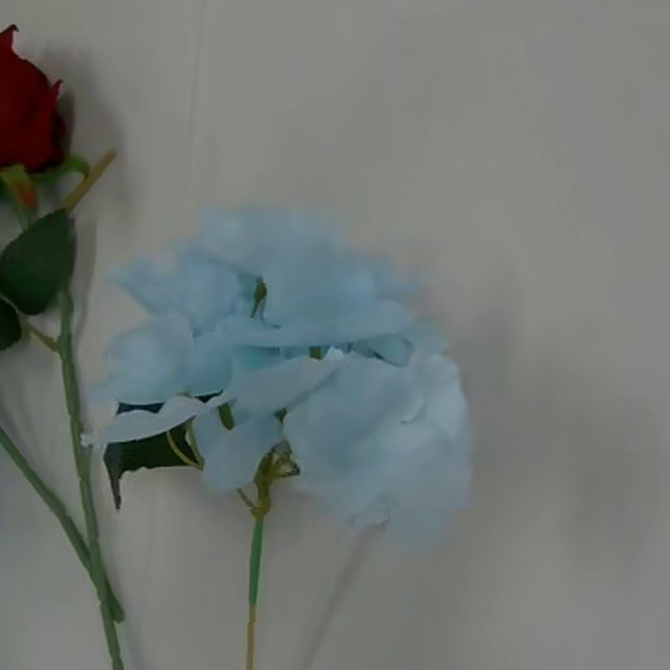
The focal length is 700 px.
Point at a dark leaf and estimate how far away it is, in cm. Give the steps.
Position in the image: (30, 273)
Endpoints: (17, 236), (65, 284)
Size in pixels = √((65 - 17)² + (284 - 236)²) = 68 px
Actual size ≈ 3.2 cm
Depth = focal length × actual size / size in pixels = 700 × 3.2 / 68 = 32.9 cm
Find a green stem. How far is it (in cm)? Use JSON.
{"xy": [110, 610], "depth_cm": 37.0}
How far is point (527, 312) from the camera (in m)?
0.266
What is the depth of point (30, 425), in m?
0.379
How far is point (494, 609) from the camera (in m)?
0.288
